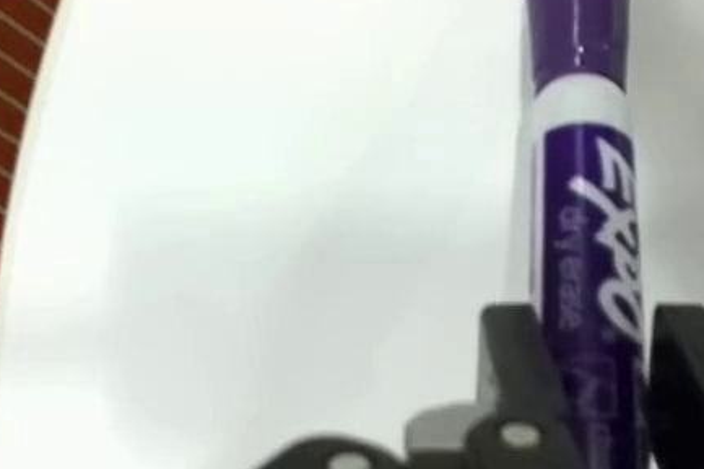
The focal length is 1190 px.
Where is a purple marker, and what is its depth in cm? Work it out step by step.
Position in the image: (579, 232)
Endpoints: (523, 248), (638, 242)
Apparent size = sqrt((638 - 523)**2 + (248 - 242)**2) = 115 px
Real size ~ 1.7 cm
Distance from the camera = focal length * real size / apparent size = 1190 * 1.7 / 115 = 17.6 cm
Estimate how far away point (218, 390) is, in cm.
23.4
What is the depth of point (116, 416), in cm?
23.5
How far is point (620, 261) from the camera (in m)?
0.176
